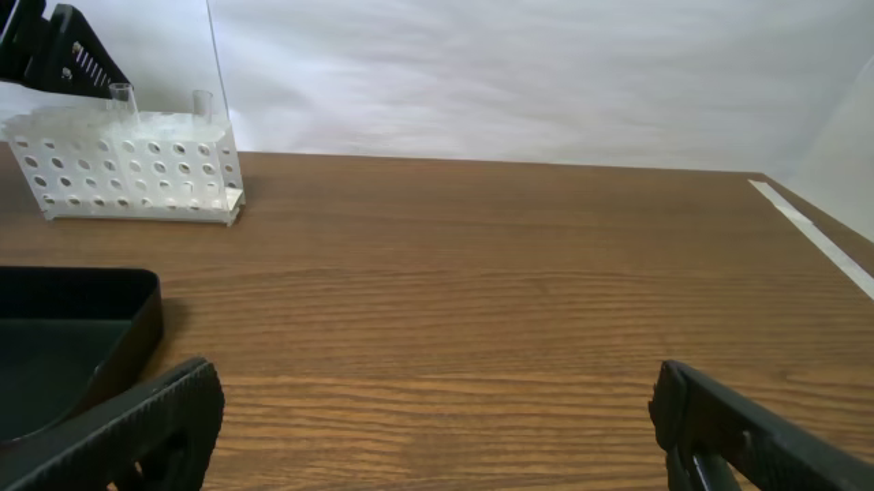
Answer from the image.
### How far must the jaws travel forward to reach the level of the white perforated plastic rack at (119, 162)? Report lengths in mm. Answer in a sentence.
For the fingertips to be even with the white perforated plastic rack at (119, 162), the arm must advance 295 millimeters.

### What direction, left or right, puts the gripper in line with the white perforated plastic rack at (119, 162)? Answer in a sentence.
In the photo, the white perforated plastic rack at (119, 162) is found to the left of the gripper.

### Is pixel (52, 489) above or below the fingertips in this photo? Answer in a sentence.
In the photo, pixel (52, 489) is below the fingertips.

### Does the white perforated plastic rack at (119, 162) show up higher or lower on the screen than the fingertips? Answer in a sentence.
The white perforated plastic rack at (119, 162) is higher in the picture.

